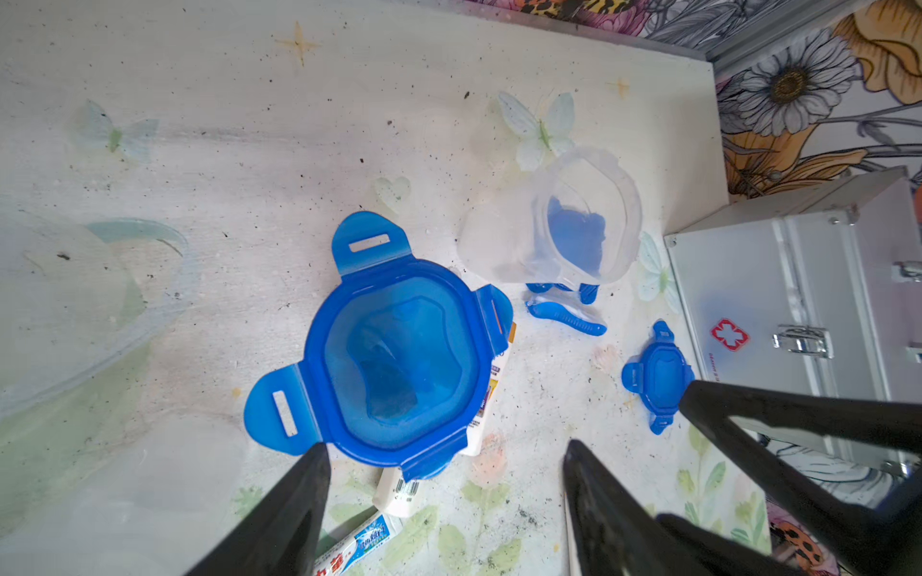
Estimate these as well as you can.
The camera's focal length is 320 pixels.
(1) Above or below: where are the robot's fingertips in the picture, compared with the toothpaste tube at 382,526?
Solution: Above.
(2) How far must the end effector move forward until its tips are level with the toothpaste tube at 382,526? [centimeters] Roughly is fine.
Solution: 9 centimeters.
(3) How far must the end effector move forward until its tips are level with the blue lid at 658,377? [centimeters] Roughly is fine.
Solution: 24 centimeters.
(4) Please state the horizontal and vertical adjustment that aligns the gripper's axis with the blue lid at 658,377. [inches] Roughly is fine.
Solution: 10 inches to the right, then 8 inches down.
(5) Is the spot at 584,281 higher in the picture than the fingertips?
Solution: Yes.
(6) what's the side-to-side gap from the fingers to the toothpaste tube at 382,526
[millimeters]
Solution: 57 millimeters to the left.
